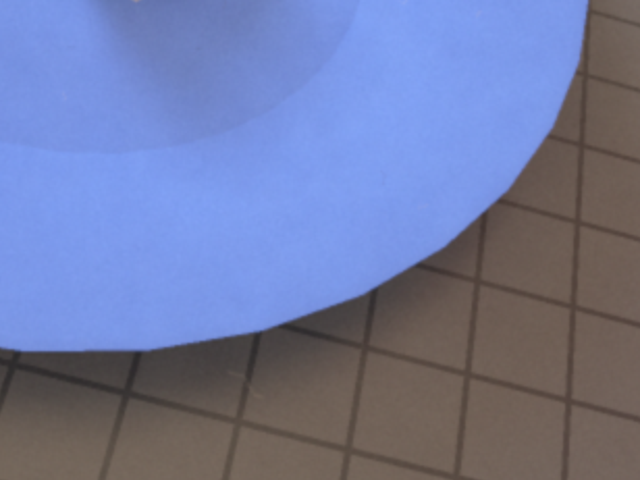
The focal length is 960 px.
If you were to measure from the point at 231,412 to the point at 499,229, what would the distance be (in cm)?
8.4

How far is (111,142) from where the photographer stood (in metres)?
0.222

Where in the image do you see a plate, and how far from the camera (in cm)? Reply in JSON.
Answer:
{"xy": [117, 121], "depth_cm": 22.6}

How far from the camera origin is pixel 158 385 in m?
0.202

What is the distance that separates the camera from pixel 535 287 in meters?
0.235

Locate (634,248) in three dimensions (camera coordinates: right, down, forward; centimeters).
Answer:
(8.0, 0.2, 24.8)

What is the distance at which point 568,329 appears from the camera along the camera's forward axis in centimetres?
23.2

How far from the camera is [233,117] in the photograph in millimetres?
234

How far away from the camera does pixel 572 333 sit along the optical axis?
0.232 meters

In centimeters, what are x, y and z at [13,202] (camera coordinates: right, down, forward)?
(-6.6, -0.8, 20.4)

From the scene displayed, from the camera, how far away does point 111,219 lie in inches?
8.11

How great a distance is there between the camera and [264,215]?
0.212m
